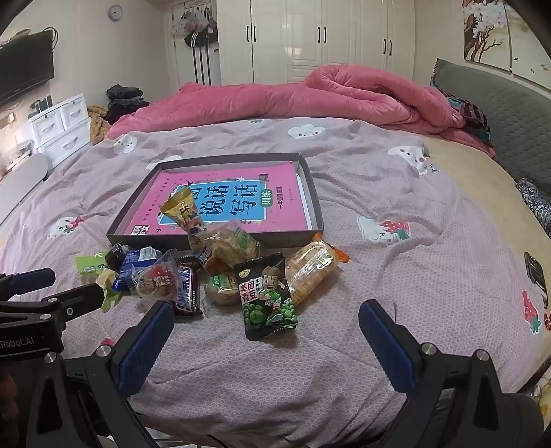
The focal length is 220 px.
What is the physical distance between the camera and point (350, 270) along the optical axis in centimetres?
23.6

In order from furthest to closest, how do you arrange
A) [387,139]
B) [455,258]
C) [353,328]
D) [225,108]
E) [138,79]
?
[138,79] > [225,108] > [387,139] > [455,258] > [353,328]

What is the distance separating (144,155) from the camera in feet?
1.697

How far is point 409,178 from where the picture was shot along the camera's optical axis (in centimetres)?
38.6

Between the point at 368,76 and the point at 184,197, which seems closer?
the point at 184,197

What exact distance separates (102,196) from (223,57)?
8.544 ft

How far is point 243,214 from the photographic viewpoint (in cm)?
33.1

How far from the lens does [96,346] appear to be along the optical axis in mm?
168

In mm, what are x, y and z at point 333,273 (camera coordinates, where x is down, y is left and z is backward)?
(53, -63, -234)

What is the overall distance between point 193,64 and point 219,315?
3.674 meters

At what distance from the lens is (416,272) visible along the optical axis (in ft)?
0.785

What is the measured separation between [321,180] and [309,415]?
1.164ft

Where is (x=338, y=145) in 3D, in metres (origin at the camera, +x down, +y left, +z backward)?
(-0.190, -0.150, -0.500)

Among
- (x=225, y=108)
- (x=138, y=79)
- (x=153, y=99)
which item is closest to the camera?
(x=225, y=108)

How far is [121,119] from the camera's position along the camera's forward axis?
78.8cm

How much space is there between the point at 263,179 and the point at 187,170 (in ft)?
0.542

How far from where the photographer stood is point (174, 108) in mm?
761

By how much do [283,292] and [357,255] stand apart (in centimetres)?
11.4

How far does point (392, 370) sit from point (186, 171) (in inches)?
18.38

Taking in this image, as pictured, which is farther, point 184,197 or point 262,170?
point 262,170

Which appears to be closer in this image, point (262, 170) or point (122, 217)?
point (122, 217)

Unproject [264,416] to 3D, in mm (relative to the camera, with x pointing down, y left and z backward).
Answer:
(162, 8, -137)

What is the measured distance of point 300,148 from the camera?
18.53 inches
